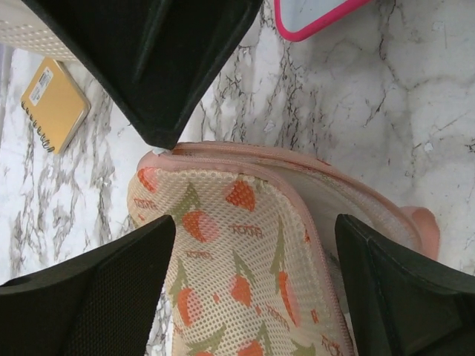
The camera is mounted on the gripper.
Question: Which gripper side, right or left, should face the yellow notebook for a sideways push, as the camera sees it?
Answer: left

Question: With col = 1 - int(2 * x / width), which index would the yellow notebook get, column 1 or column 0?
Answer: column 1

